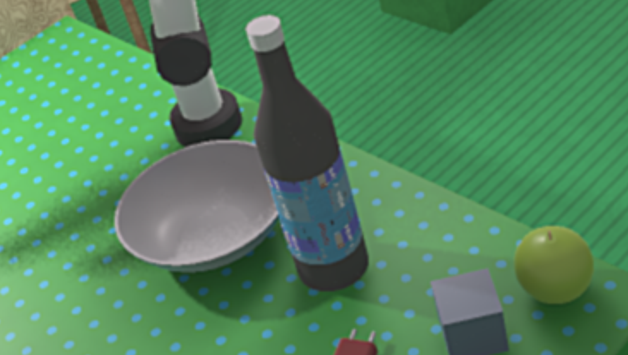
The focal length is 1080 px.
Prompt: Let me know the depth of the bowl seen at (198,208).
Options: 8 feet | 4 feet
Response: 4 feet

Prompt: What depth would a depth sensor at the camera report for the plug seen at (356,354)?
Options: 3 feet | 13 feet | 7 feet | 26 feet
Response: 3 feet

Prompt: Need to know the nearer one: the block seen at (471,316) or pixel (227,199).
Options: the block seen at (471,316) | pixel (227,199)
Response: the block seen at (471,316)

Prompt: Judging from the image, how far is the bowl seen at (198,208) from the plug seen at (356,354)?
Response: 1 foot

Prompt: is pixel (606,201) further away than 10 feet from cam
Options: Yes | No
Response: No

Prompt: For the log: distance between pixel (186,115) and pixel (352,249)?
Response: 1 foot

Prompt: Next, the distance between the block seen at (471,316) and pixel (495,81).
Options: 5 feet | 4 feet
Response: 5 feet

